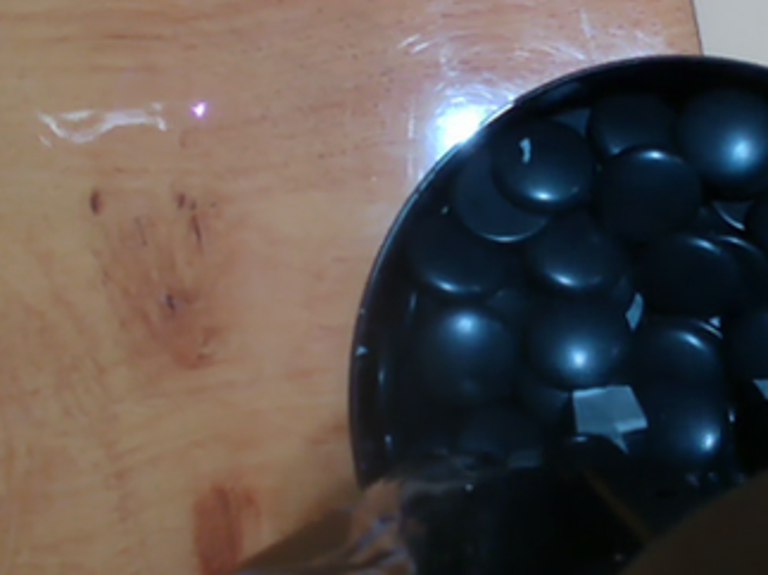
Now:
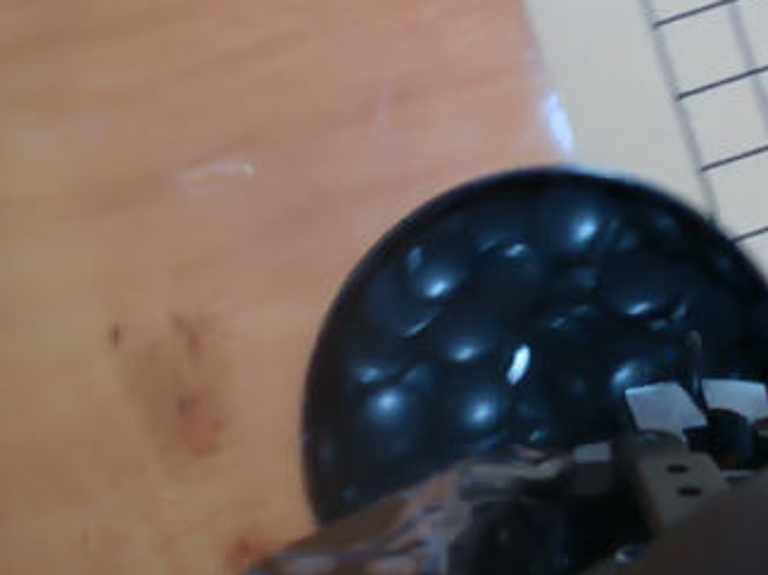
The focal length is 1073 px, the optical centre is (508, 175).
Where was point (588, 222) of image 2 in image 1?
[751, 141]
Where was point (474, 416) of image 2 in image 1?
[571, 361]
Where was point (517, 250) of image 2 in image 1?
[655, 157]
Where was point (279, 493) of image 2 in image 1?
[276, 431]
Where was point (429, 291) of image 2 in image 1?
[535, 195]
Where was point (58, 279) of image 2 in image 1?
[32, 117]
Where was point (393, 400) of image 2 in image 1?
[473, 324]
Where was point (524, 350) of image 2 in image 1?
[638, 293]
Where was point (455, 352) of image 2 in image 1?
[559, 277]
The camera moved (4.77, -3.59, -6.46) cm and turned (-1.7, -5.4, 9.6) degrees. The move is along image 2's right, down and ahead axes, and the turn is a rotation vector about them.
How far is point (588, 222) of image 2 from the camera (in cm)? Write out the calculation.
Same point in image 1: (751, 141)
Lens distortion: small
Without the rotation = (751, 141) rotated by (1.7, 5.4, -9.6) degrees = (848, 58)
Shift in x = 848 − 588 = 260 px
Pixels from centre = 848 − 508 = 340 px
Depth = (focal length × move right − pixels from centre × move ahead) ÷ shift = (1073 × 4.77 − 340 × (-6.46)) ÷ 260 = (5118.21 − (-2196.4)) ÷ 260 = 7314.61 ÷ 260 = 28.1 cm
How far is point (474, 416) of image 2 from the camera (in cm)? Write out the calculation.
Same point in image 1: (571, 361)
Lens distortion: small
Without the rotation = (571, 361) rotated by (1.7, 5.4, -9.6) degrees = (700, 309)
Shift in x = 700 − 474 = 226 px
Pixels from centre = 700 − 508 = 192 px
Depth = (focal length × move right − pixels from centre × move ahead) ÷ shift = (1073 × 4.77 − 192 × (-6.46)) ÷ 226 = (5118.21 − (-1240.32)) ÷ 226 = 6358.53 ÷ 226 = 28.1 cm
